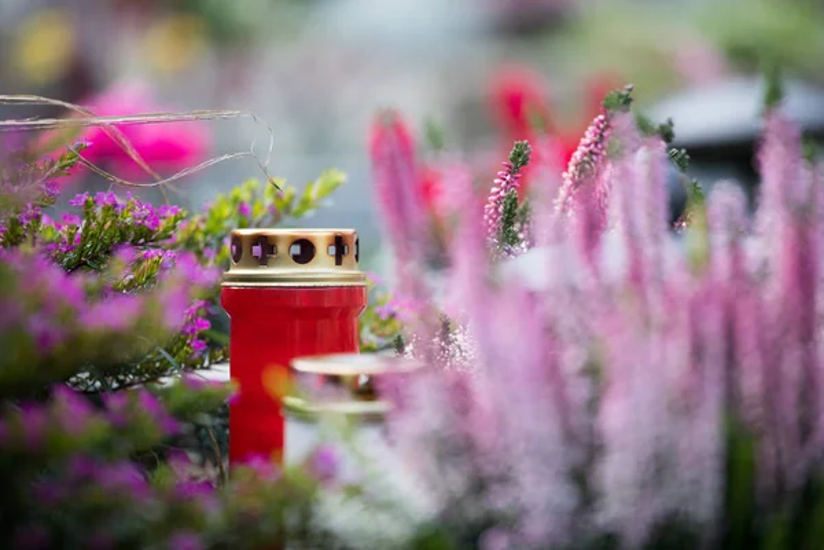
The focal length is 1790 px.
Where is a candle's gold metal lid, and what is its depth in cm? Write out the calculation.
Position in the image: (294, 259)
Endpoints: (231, 257), (357, 259)
Size in pixels = √((357 - 231)² + (259 - 257)²) = 126 px
Real size ≈ 5.9 cm
Distance from the camera = focal length · real size / size in pixels = 1790 · 5.9 / 126 = 83.8 cm
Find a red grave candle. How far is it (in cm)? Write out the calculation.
Position in the image: (284, 321)
Endpoints: (235, 464), (315, 230)
Size in pixels = √((315 - 235)² + (464 - 230)²) = 247 px
Real size ≈ 11.5 cm
Distance from the camera = focal length · real size / size in pixels = 1790 · 11.5 / 247 = 83.3 cm
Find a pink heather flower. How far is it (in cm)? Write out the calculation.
Position in the image: (400, 198)
Endpoints: (386, 113), (416, 297)
Size in pixels = √((416 - 386)² + (297 - 113)²) = 186 px
Real size ≈ 7.5 cm
Distance from the camera = focal length · real size / size in pixels = 1790 · 7.5 / 186 = 72.2 cm
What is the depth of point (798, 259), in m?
0.670
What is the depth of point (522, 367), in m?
0.646
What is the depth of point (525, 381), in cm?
64.7
